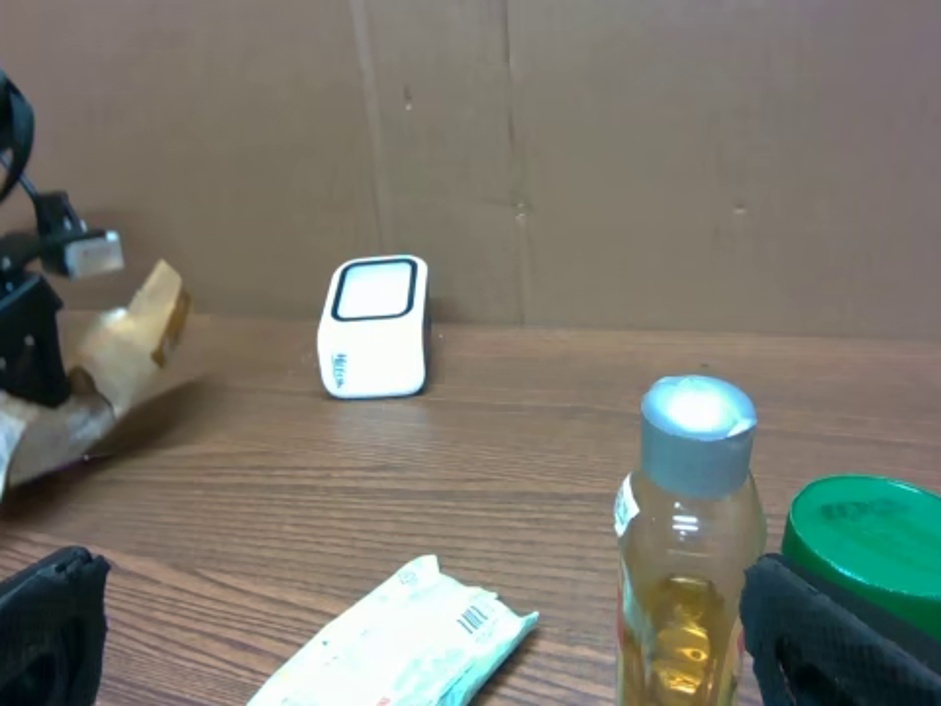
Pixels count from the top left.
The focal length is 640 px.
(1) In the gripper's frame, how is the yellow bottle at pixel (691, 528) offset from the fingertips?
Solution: Right by 2.8 inches, down by 1.9 inches and forward by 2.8 inches
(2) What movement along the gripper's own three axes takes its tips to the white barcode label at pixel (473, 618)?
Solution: Right by 0.6 inches, down by 6.4 inches and forward by 5.6 inches
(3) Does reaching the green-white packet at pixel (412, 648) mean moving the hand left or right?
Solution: Left
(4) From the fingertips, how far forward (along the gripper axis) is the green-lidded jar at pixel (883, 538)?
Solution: About 4.4 inches
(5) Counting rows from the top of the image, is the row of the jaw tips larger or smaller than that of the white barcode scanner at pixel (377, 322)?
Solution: Larger
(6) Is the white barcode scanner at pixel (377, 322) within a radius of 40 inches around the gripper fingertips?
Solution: Yes
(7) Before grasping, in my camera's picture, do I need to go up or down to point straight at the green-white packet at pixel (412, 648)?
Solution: Down
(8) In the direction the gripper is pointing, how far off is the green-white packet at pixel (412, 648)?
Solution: About 5.0 inches
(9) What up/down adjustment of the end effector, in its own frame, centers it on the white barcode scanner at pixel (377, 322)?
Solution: Down by 5.0 inches
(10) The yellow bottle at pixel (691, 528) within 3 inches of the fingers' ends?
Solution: No
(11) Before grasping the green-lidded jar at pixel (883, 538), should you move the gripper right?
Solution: Yes
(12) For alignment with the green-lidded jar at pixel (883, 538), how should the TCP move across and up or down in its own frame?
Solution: Right by 6.4 inches and down by 3.4 inches
